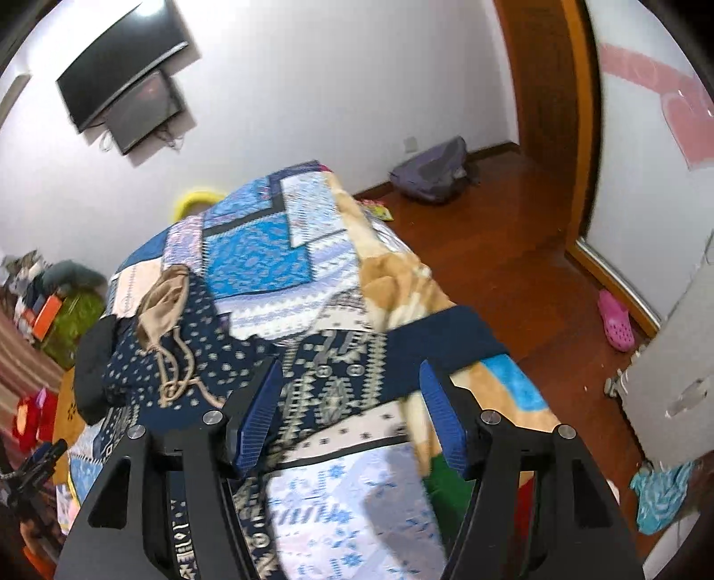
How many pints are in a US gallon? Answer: Eight pints
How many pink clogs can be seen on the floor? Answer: One
Which object has the greater depth, the bed at 267,249 or the spot at pixel 281,467? Reply in plain English. Answer: The more distant is the bed at 267,249.
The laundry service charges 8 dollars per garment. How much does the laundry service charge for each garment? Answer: It charges 8 dollars per garment.
Where along the depth axis is the spot at pixel 257,180, counting from the camera? Reply in plain English. Answer: Roughly 28 in from the viewpoint.
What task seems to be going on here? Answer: Folding or handling clothing
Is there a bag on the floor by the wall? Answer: Yes, there is.
